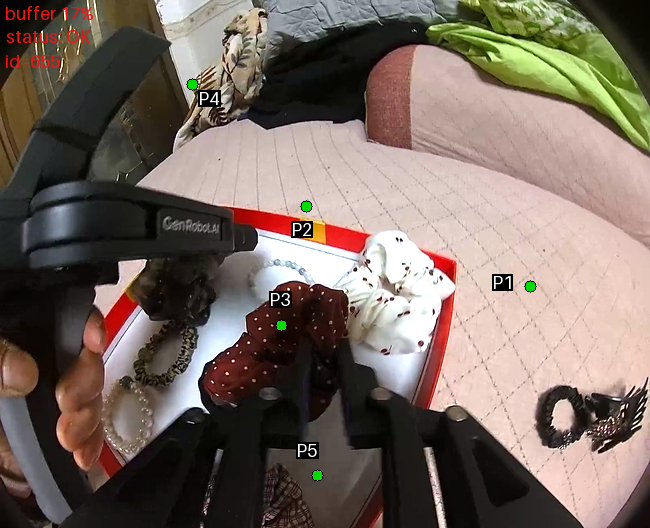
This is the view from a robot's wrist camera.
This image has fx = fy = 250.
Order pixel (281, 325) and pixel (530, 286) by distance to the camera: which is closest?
pixel (281, 325)
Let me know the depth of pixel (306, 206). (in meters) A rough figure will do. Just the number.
0.28
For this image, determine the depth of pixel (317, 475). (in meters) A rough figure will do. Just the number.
0.11
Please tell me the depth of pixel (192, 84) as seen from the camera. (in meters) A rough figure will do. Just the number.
0.74
